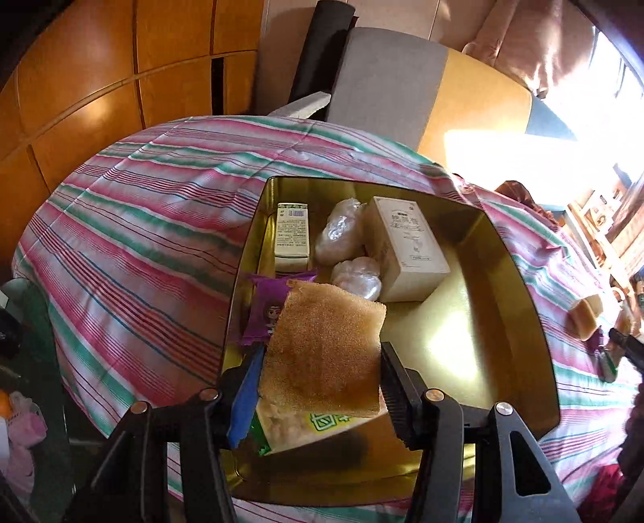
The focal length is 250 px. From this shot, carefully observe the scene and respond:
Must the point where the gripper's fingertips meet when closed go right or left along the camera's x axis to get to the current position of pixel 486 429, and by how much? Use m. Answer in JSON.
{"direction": "right", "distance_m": 0.054}

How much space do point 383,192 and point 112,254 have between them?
331mm

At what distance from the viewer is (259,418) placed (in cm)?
13.7

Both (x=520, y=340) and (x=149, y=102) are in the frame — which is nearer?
(x=520, y=340)

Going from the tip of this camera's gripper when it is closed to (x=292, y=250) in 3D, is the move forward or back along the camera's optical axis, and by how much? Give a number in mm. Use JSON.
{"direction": "forward", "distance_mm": 79}

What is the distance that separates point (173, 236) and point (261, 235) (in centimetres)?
11.5

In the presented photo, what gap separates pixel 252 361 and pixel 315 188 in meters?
0.21

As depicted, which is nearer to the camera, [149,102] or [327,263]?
[327,263]

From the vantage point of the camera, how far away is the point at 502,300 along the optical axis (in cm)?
23.2

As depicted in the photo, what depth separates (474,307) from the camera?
23.8 cm

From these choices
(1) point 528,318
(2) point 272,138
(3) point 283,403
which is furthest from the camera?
(2) point 272,138

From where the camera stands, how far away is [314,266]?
0.770 feet

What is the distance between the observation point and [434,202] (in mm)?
266

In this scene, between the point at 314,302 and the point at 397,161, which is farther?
the point at 397,161

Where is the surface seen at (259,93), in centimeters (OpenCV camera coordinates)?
(-33.1, -101.9, 102.7)

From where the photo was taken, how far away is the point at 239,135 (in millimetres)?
404

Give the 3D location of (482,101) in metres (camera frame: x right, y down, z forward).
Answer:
(0.594, -0.658, 0.574)

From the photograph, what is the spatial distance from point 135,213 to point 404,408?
1.185 ft

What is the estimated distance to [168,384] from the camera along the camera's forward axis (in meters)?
0.16

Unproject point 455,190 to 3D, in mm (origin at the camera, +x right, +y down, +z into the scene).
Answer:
(227, -154, 350)

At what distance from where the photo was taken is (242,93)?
88.9cm

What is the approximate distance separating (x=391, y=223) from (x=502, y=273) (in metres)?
0.16

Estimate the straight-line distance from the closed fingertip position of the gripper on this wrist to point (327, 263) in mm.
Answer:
113

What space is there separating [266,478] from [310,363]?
4.28 inches

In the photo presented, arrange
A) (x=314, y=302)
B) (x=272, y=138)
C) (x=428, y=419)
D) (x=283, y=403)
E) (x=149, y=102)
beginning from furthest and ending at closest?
(x=149, y=102), (x=272, y=138), (x=314, y=302), (x=283, y=403), (x=428, y=419)

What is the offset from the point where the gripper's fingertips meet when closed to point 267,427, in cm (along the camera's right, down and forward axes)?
(-3.3, 5.7, 0.4)

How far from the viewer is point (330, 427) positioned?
0.445 feet
